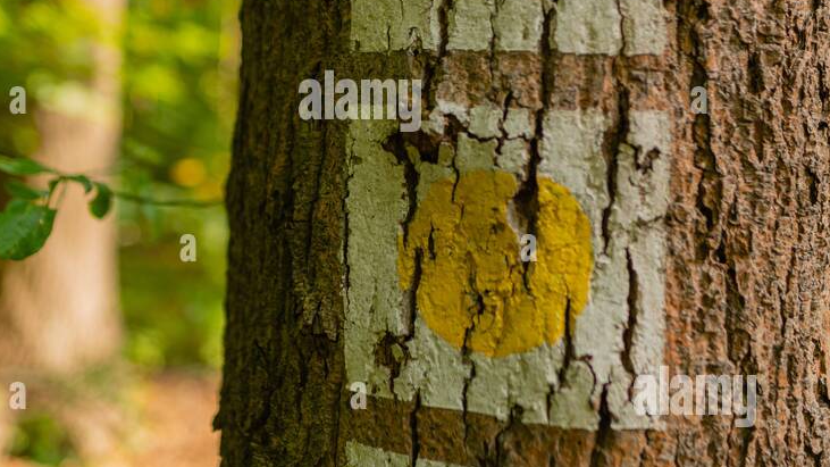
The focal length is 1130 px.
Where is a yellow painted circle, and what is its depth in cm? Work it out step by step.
Pixel: (495, 265)
Endpoints: (402, 235), (587, 294)
Size in the image = √((587 − 402)² + (294 − 235)²) = 194 px
True size ≈ 6.1 cm
Depth = focal length × true size / size in the image = 1130 × 6.1 / 194 = 35.5 cm
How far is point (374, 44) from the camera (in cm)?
37.9
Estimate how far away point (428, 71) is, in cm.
36.5
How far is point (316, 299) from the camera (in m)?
0.39
